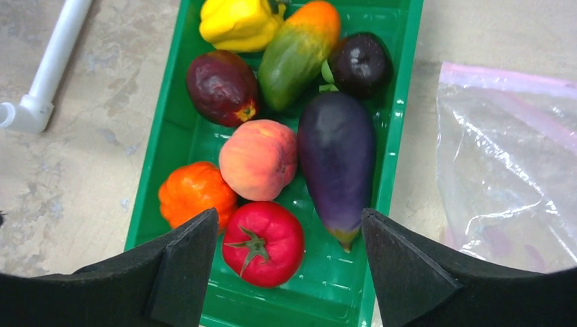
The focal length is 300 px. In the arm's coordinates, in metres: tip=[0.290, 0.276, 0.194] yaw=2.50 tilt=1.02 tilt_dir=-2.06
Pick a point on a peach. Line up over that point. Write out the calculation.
Peach: pixel (257, 157)
Going straight down, the gripper lands at: (325, 222)
Offset right in the picture ~ -0.053 m
Offset up in the picture ~ 0.056 m
Picture right, in the arm's axes = (cos(yaw), sin(yaw)) = (cos(2.50), sin(2.50)) = (-0.801, 0.598)
Picture up, in the arm's axes = (-sin(yaw), cos(yaw)) = (-0.598, -0.801)
Move = offset right * picture right + offset up * picture up = -0.053 * (-0.801, 0.598) + 0.056 * (-0.598, -0.801) = (0.009, -0.077) m
Goal = tip + move = (0.290, 0.276) + (0.009, -0.077) = (0.299, 0.199) m
Distance to move = sqrt(0.009**2 + (-0.077)**2) = 0.078 m
Lined up already (within 0.02 m)? 0.078 >= 0.02, so no
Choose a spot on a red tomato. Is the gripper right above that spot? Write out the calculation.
Red tomato: pixel (263, 243)
Going straight down, the gripper lands at: (325, 222)
Offset right in the picture ~ -0.053 m
Offset up in the picture ~ -0.018 m
Picture right, in the arm's axes = (cos(yaw), sin(yaw)) = (cos(2.50), sin(2.50)) = (-0.801, 0.598)
Picture up, in the arm's axes = (-sin(yaw), cos(yaw)) = (-0.598, -0.801)
Move = offset right * picture right + offset up * picture up = -0.053 * (-0.801, 0.598) + (-0.018) * (-0.598, -0.801) = (0.053, -0.017) m
Goal = tip + move = (0.290, 0.276) + (0.053, -0.017) = (0.343, 0.259) m
Distance to move = sqrt(0.053**2 + (-0.017)**2) = 0.056 m
Lined up (within 0.02 m)? 0.056 >= 0.02, so no
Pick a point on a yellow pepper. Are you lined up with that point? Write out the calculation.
Yellow pepper: pixel (241, 23)
Going straight down, the gripper lands at: (325, 222)
Offset right in the picture ~ -0.076 m
Offset up in the picture ~ 0.198 m
Picture right, in the arm's axes = (cos(yaw), sin(yaw)) = (cos(2.50), sin(2.50)) = (-0.801, 0.598)
Picture up, in the arm's axes = (-sin(yaw), cos(yaw)) = (-0.598, -0.801)
Move = offset right * picture right + offset up * picture up = -0.076 * (-0.801, 0.598) + 0.198 * (-0.598, -0.801) = (-0.058, -0.204) m
Goal = tip + move = (0.290, 0.276) + (-0.058, -0.204) = (0.232, 0.072) m
Distance to move = sqrt((-0.058)**2 + (-0.204)**2) = 0.212 m
Lined up (within 0.02 m)? 0.212 >= 0.02, so no
